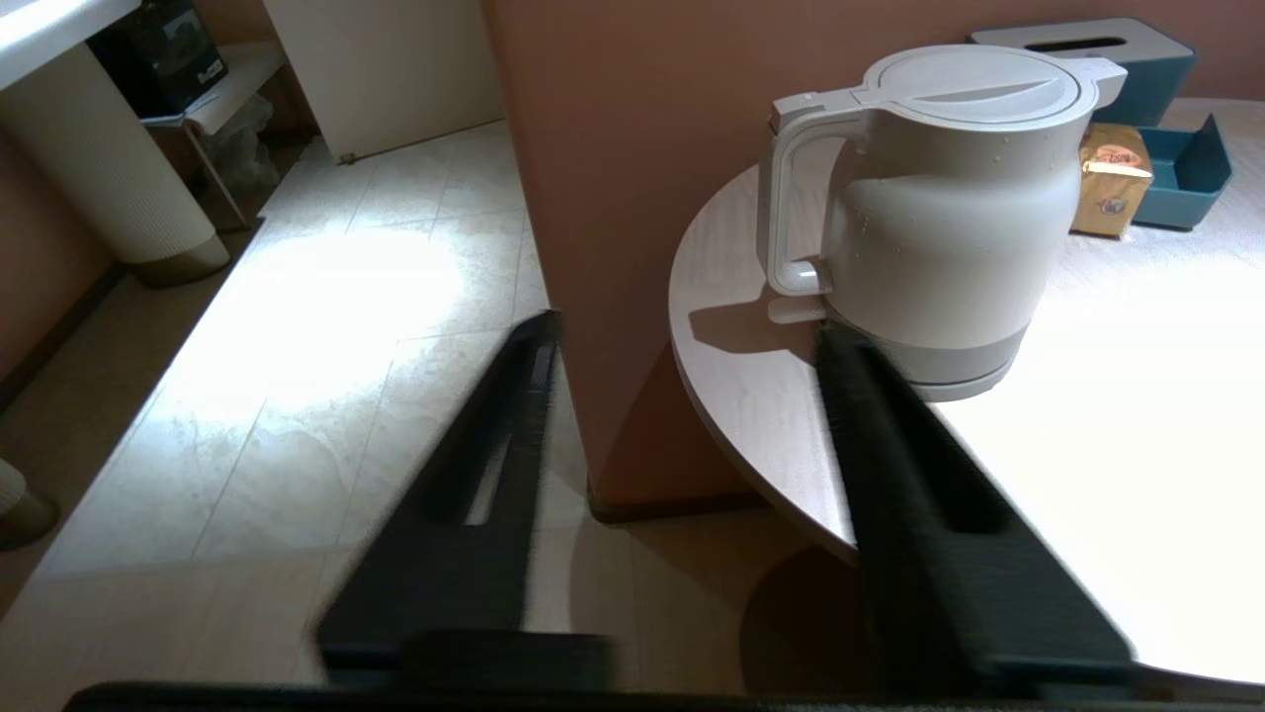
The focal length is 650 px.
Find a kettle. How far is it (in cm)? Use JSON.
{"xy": [940, 218], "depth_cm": 34.3}
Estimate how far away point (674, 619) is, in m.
1.061
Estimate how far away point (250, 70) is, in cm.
207.0
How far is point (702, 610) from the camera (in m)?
1.067
